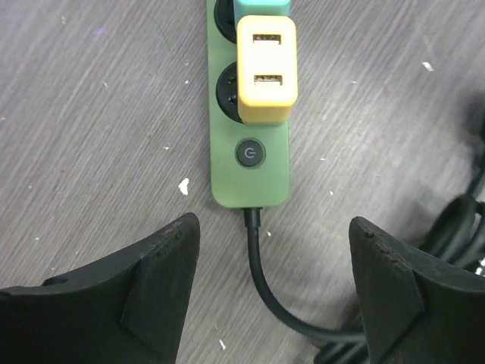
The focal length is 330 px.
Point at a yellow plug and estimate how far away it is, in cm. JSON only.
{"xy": [266, 33], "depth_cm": 14.0}
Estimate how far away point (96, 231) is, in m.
0.21
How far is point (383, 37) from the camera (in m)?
0.22
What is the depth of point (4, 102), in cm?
20.3
